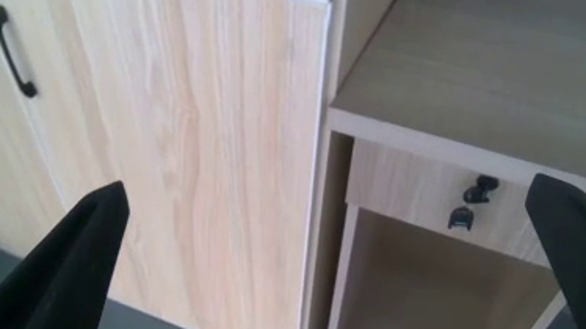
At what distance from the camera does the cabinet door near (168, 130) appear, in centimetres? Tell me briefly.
Looks like 65.7 centimetres.

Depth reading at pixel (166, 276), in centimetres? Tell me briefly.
Depth: 89.7 centimetres.

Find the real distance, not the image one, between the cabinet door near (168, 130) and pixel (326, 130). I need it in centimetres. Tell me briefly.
Looks like 21.0 centimetres.

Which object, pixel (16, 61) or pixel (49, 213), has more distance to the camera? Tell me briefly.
pixel (49, 213)

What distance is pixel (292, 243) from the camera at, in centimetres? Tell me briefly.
Its depth is about 71.1 centimetres.

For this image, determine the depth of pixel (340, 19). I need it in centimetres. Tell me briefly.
Depth: 50.4 centimetres.

